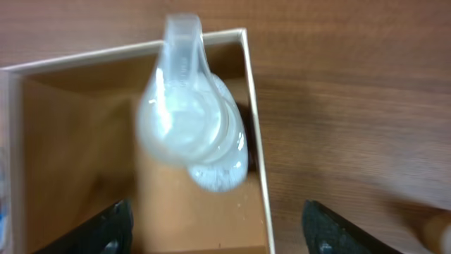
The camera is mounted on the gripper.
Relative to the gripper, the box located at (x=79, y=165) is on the left.
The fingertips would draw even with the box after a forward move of 11.7 centimetres.
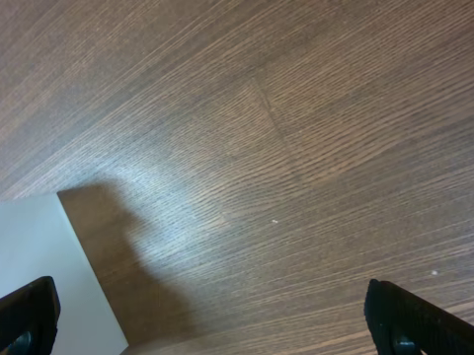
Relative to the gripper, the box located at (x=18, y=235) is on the left.
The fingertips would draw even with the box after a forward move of 17.1 centimetres.
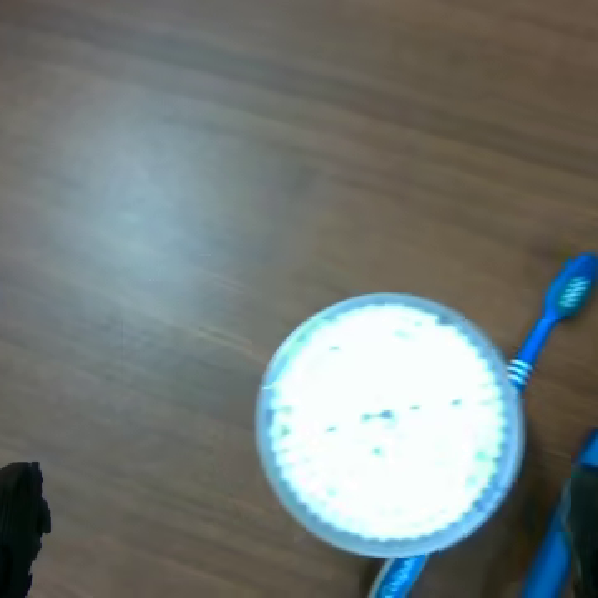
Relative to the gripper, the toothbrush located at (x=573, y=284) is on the right.
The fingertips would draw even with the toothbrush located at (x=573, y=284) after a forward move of 14.1 centimetres.
